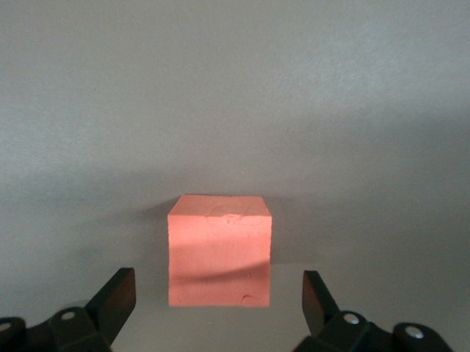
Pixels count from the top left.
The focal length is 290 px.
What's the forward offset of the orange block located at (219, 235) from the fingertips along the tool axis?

0.9 cm

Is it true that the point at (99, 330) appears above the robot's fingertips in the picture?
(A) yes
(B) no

B

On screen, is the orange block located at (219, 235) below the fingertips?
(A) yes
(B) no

B

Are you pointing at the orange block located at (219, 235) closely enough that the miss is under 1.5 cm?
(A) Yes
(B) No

B

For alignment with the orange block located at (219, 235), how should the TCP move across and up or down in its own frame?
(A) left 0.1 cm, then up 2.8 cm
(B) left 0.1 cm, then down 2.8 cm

A

